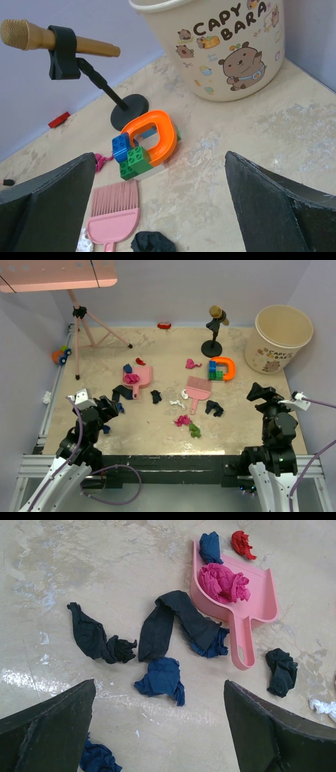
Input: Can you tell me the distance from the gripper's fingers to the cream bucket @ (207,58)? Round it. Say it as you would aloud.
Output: twenty-six centimetres
